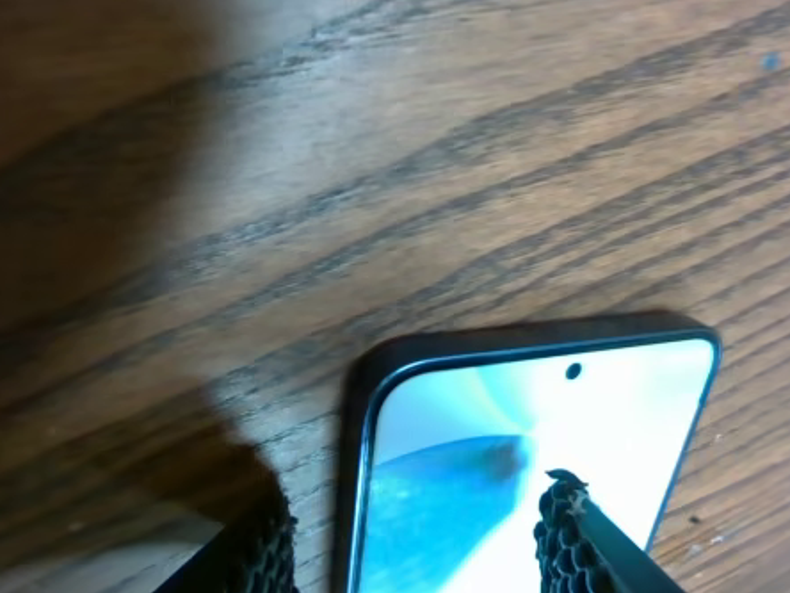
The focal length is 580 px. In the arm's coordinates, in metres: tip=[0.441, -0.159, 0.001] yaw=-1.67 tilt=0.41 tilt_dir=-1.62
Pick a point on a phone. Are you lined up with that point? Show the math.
Phone: at (486, 406)
Going straight down, the gripper lands at: (387, 511)
Offset right in the picture: about 0.016 m
Offset up in the picture: about 0.018 m
Picture right, in the arm's axes = (cos(yaw), sin(yaw)) = (cos(-1.67), sin(-1.67)) = (-0.099, -0.995)
Picture up, in the arm's axes = (-sin(yaw), cos(yaw)) = (0.995, -0.099)
Move = offset right * picture right + offset up * picture up = 0.016 * (-0.099, -0.995) + 0.018 * (0.995, -0.099) = (0.016, -0.018) m
Target = tip + move = (0.441, -0.159) + (0.016, -0.018) = (0.457, -0.177) m
Length of the move = sqrt(0.016^2 + (-0.018)^2) = 0.024 m
Lined up (within 0.02 m)? 0.024 >= 0.02, so no
